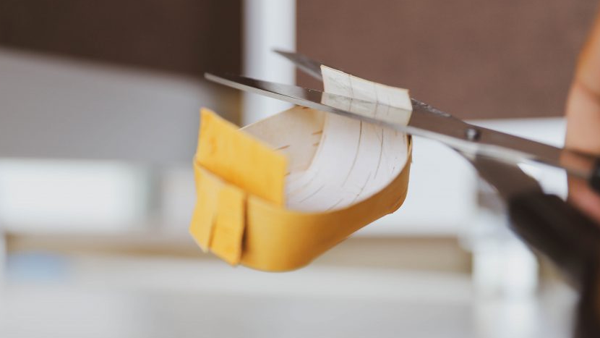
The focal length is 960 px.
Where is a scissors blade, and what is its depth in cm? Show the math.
Location: (415, 124)
Opposite edges: (208, 73), (590, 168)
Apparent size = √((590 - 208)² + (168 - 73)²) = 394 px
Actual size ≈ 11.9 cm
Depth = focal length × actual size / apparent size = 960 × 11.9 / 394 = 29.0 cm
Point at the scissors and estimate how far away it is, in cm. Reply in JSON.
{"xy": [497, 169], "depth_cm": 29.9}
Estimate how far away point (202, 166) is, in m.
0.290
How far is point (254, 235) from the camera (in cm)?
28.1
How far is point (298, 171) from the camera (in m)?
0.337
